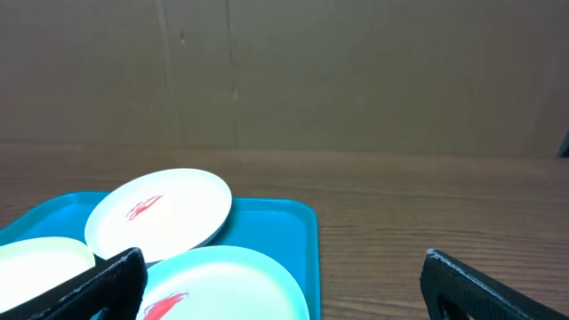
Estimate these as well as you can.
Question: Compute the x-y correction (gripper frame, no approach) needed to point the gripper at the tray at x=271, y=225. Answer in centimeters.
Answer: Left 1.6 centimetres and down 17.4 centimetres.

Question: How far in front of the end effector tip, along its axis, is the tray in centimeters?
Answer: 24.8 centimetres.

